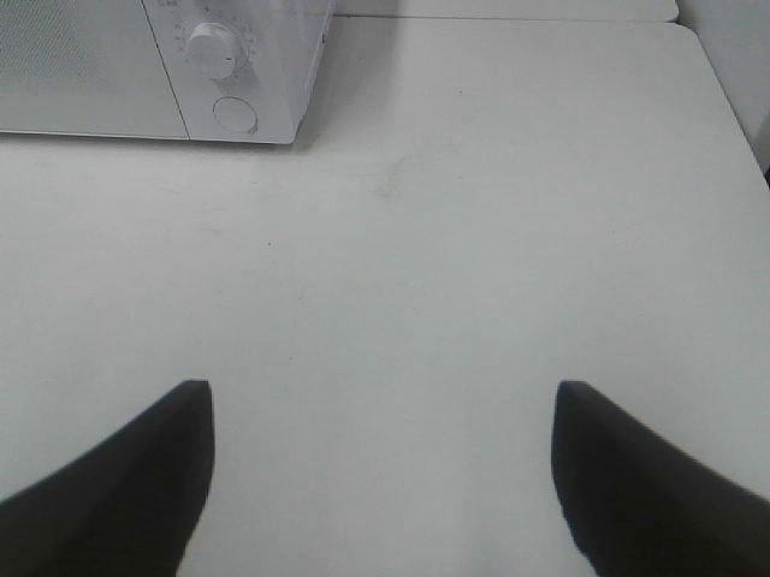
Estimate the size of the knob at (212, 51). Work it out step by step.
Physical size ≈ 3.6 cm
Edges: (197, 67), (232, 32)
Size in pixels = √((232 − 197)² + (67 − 32)²) = 49 px
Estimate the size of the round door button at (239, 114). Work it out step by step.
Physical size ≈ 3.6 cm
Edges: (213, 112), (257, 116)
Size in pixels = √((257 − 213)² + (116 − 112)²) = 44 px
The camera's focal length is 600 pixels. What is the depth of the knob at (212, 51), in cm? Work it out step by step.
Depth = focal length × physical size ÷ size in pixels = 600 × 3.6 ÷ 49 = 44.1 cm
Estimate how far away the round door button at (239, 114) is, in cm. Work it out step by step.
Depth = focal length × physical size ÷ size in pixels = 600 × 3.6 ÷ 44 = 49.1 cm
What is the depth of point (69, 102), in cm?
50.4
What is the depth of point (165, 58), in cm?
46.1
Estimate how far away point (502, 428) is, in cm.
36.6
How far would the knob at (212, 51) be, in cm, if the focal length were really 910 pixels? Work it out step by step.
Depth = focal length × physical size ÷ size in pixels = 910 × 3.6 ÷ 49 = 66.9 cm
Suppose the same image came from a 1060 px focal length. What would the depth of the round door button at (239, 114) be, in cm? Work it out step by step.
Depth = focal length × physical size ÷ size in pixels = 1060 × 3.6 ÷ 44 = 86.7 cm
